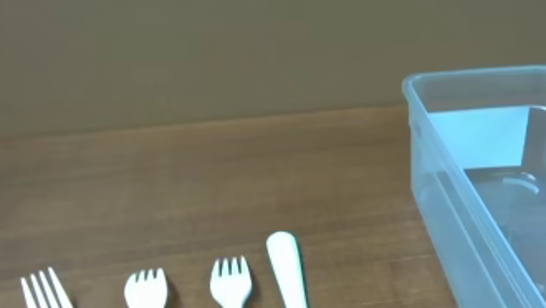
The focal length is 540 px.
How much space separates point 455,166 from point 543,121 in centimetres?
17.8

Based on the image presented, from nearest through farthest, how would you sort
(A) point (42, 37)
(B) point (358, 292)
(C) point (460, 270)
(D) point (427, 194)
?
(C) point (460, 270) → (B) point (358, 292) → (D) point (427, 194) → (A) point (42, 37)

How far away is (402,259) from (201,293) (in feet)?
0.479

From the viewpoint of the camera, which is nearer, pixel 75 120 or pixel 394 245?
pixel 394 245

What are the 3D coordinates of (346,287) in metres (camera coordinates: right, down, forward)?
(0.051, 0.092, 0.363)

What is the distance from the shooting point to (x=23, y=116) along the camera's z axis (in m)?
0.630

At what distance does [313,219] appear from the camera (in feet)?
1.438

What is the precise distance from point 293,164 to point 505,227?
207mm

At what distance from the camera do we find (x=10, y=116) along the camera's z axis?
0.630 metres

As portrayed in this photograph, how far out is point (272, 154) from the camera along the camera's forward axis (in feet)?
1.794

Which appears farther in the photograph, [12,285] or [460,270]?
[12,285]

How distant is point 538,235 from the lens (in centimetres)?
38.8

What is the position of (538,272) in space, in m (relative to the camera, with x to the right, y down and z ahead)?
(0.184, 0.082, 0.354)

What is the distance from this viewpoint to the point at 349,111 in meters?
0.622

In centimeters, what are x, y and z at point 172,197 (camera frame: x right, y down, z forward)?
(-8.9, 4.0, 48.9)

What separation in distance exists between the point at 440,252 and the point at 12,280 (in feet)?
1.034

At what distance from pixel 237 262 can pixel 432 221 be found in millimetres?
147

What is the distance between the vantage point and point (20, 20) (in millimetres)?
579

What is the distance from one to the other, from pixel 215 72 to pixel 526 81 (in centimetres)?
32.9

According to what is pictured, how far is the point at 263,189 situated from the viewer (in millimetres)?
489

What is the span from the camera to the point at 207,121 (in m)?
0.634

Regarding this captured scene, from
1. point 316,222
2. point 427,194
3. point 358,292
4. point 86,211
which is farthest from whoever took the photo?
point 86,211

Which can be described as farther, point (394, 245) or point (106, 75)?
point (106, 75)
